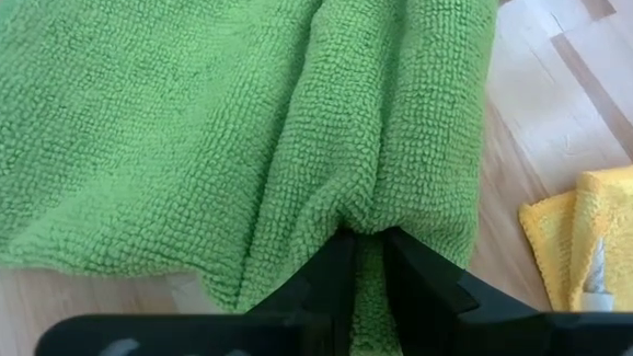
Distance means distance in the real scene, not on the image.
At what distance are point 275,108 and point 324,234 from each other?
0.155 ft

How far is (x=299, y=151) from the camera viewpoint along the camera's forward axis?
0.357 ft

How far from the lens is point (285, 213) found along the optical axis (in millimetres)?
106

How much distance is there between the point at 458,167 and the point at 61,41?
13.7 centimetres

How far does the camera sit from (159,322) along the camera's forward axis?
3.6 centimetres

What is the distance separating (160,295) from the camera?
0.361 feet

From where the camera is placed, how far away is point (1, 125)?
113mm

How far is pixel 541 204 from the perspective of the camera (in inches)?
4.81

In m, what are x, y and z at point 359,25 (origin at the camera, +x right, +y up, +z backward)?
(0.015, 0.052, -0.120)

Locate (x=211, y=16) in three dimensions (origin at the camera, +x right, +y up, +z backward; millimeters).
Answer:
(-39, 60, -134)

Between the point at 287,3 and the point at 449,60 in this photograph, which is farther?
the point at 287,3

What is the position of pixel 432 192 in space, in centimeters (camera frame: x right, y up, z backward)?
(3.3, -0.4, -10.0)

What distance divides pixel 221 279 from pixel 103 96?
75 mm

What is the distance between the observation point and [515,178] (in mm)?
124

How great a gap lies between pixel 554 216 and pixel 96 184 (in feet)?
0.506

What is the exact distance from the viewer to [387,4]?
0.407ft

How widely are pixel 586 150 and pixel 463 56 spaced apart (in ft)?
0.221

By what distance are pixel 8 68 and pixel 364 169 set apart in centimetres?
11.6

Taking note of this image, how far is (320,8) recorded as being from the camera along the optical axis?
0.420ft

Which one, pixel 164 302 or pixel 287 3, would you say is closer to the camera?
pixel 164 302
